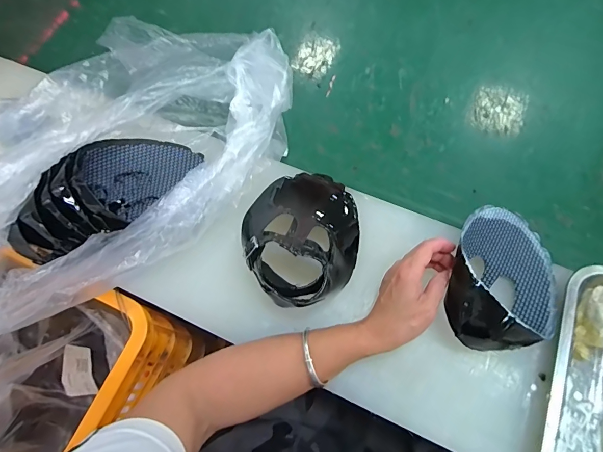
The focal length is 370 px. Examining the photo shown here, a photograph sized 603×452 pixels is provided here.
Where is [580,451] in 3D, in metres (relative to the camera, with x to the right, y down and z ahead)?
(0.287, 0.232, 0.373)

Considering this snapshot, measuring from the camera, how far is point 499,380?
40.5cm

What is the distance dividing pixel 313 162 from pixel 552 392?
41.6 centimetres

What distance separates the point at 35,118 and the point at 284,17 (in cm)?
45.8

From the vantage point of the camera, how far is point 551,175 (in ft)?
1.80

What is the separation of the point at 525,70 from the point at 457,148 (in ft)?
0.71

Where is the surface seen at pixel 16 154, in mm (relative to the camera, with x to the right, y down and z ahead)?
(-360, -90, 471)

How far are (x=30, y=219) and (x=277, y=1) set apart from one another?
58.2 cm

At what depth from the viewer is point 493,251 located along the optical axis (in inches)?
17.36

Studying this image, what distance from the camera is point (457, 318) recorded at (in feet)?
1.26

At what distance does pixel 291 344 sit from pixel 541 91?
583 millimetres

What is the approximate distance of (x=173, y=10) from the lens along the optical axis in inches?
27.62

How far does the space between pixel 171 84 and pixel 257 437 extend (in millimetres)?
471

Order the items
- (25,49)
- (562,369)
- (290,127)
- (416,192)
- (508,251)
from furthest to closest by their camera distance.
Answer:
(25,49) → (290,127) → (416,192) → (508,251) → (562,369)

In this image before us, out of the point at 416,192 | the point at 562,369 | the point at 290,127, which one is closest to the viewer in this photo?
the point at 562,369

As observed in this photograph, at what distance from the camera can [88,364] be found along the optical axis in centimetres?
59.0

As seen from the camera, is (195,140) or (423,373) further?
(195,140)

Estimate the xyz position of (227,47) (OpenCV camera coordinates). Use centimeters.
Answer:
(-10.3, -25.1, 51.7)

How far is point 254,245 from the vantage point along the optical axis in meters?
0.39

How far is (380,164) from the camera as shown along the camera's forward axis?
0.57m

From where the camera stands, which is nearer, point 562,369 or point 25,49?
point 562,369

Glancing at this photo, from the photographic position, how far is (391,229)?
481 millimetres
